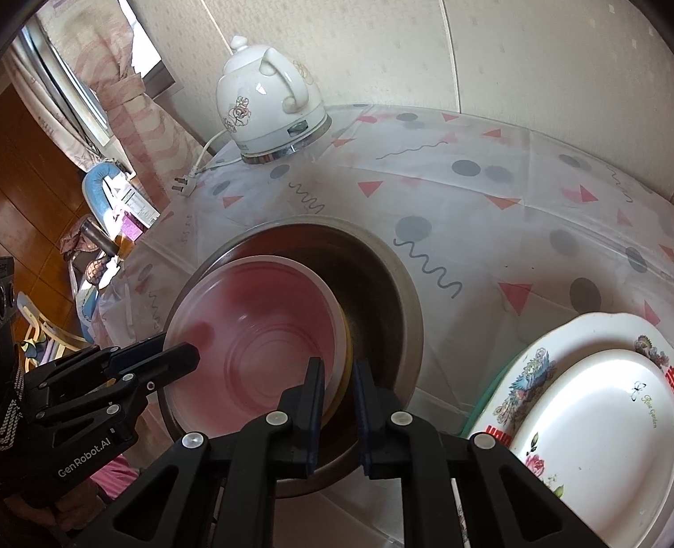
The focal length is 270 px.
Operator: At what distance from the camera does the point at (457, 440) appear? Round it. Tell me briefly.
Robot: About 7 centimeters from the camera.
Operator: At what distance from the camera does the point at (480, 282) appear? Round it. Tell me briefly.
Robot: About 18 centimeters from the camera.
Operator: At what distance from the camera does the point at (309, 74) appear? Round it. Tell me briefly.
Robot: About 32 centimeters from the camera.
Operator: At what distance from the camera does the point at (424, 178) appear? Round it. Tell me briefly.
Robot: About 25 centimeters from the camera.
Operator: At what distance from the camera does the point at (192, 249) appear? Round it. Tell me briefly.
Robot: About 31 centimeters from the camera.
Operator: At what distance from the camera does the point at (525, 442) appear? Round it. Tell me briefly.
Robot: About 9 centimeters from the camera.
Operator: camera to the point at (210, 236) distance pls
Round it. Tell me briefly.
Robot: About 31 centimeters.
